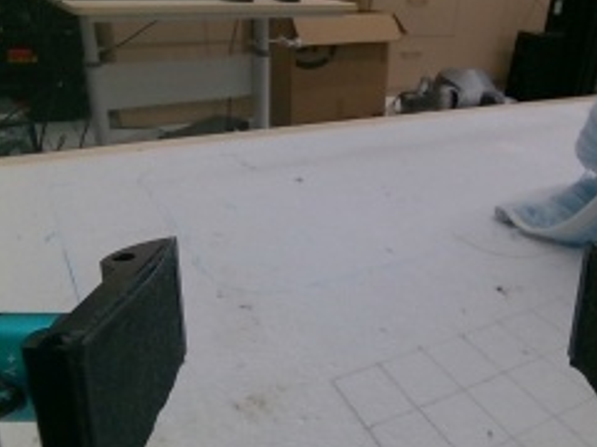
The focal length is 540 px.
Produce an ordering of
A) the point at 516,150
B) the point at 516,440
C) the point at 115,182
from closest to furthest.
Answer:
the point at 516,440 → the point at 115,182 → the point at 516,150

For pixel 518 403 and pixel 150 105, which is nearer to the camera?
pixel 518 403

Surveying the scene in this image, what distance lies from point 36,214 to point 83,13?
125.6 centimetres

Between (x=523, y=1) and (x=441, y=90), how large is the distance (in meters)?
0.982

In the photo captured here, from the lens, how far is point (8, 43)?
83.62 inches

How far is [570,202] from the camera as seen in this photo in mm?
304

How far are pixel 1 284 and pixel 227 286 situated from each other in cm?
9.7

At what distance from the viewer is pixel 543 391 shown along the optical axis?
0.181 m

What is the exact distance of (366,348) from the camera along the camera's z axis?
202 millimetres

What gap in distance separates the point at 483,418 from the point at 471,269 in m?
0.097

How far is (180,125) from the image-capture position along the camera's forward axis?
2.547 m

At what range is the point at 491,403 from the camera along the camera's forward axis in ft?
0.579

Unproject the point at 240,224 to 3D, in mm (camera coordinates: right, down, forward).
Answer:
(-31, 1, 293)

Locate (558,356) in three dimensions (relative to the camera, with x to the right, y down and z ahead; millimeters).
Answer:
(99, 51, 198)

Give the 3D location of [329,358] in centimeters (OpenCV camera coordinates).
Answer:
(1.2, 5.0, 19.7)

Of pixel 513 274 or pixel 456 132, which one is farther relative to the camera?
pixel 456 132

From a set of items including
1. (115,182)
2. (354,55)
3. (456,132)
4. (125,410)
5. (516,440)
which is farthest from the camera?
(354,55)

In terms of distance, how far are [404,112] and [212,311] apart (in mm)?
2597

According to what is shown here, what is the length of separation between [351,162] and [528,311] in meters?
0.187

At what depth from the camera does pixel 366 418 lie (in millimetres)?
170

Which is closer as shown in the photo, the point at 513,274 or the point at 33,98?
the point at 513,274

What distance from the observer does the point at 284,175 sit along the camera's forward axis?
14.16 inches

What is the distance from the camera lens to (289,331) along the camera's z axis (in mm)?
210
